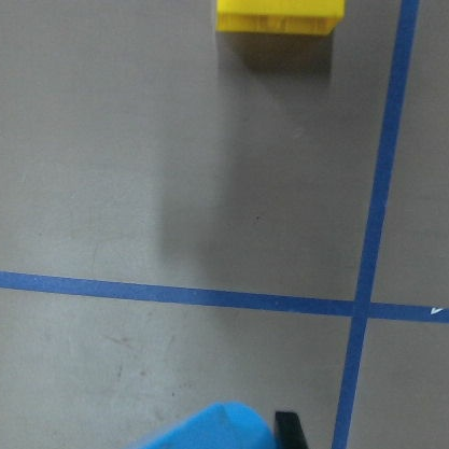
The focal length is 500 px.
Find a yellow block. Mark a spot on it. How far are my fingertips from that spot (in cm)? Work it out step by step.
Where the fingertips would meet: at (256, 439), depth ≈ 16.0 cm
Yellow block: at (281, 16), depth ≈ 24.7 cm
Ahead = object depth - fingertip depth = 24.7 - 16.0 = 8.7 cm
Right of the fingertips ≈ 1.9 cm
Down from the fingertips ≈ -17.8 cm
Distance = √(ahead² + right² + down²) = √(8.7² + 1.9² + (-17.8)²) = 19.9 cm
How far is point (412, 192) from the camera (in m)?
0.295
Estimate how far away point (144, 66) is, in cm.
27.6
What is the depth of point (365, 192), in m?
0.294
